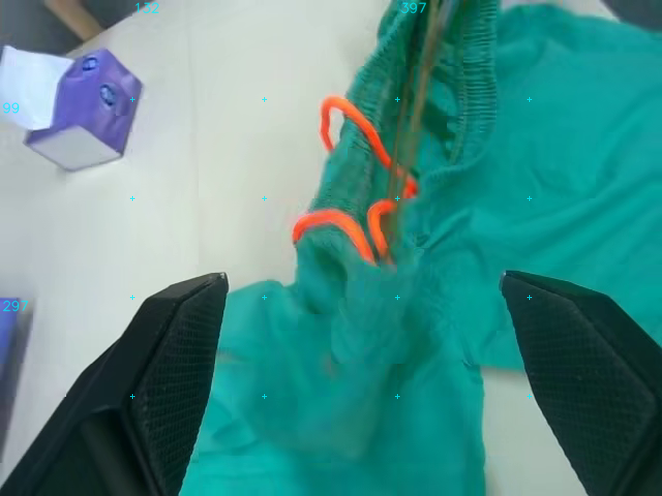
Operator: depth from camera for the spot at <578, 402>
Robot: 7.2 cm
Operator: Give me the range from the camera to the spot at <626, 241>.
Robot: 21.2 cm
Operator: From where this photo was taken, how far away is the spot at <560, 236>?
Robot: 22.2 cm
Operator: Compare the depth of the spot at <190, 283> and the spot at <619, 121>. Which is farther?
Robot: the spot at <619, 121>
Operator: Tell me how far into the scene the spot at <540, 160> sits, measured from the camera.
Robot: 24.3 cm
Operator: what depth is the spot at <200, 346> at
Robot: 8.4 cm
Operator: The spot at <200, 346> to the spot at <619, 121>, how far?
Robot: 27.8 cm
